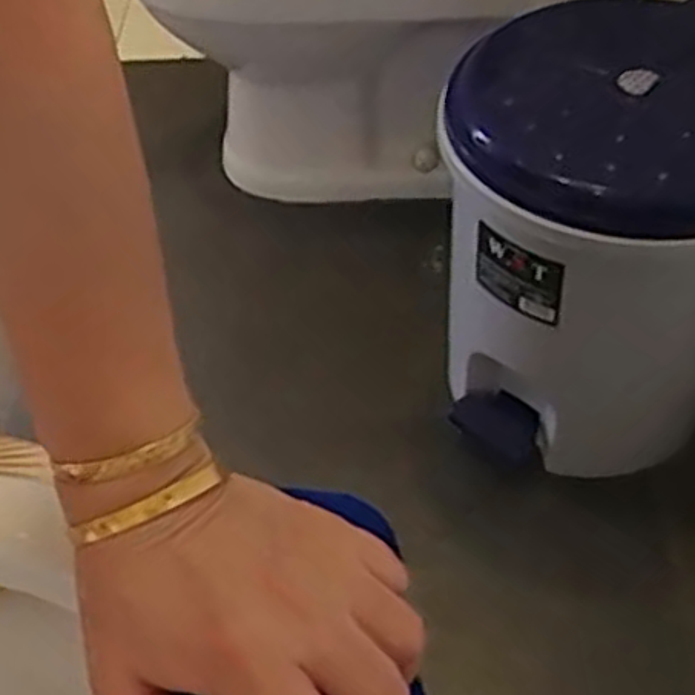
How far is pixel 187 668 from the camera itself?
310 millimetres

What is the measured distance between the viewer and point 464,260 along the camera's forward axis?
758mm

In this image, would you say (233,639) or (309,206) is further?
(309,206)

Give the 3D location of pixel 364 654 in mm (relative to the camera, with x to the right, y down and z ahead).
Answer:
(5, 100, 318)

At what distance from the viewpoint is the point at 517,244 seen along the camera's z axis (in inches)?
26.79

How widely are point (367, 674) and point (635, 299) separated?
405mm

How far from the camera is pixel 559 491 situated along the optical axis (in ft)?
2.754

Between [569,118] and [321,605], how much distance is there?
44.9cm

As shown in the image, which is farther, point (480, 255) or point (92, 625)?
point (480, 255)

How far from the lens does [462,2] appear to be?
2.748 ft

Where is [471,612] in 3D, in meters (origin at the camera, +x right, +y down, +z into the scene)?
(0.098, 0.209, 0.768)

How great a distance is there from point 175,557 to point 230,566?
0.065 ft

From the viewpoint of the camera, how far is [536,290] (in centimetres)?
70.3

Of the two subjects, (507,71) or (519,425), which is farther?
(519,425)

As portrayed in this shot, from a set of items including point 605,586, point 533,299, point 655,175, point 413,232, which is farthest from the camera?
point 413,232

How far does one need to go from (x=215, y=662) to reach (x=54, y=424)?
91 mm

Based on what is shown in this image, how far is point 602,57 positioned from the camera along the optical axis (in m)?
0.715

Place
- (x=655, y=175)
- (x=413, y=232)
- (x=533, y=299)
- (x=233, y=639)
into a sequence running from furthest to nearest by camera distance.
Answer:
(x=413, y=232) > (x=533, y=299) > (x=655, y=175) > (x=233, y=639)

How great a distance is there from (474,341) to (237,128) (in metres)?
0.429

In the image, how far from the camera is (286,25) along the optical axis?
3.231ft

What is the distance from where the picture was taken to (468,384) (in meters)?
0.854

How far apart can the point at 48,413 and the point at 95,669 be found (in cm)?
8.9

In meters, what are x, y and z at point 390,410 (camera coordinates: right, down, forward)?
(0.040, 0.060, 0.925)
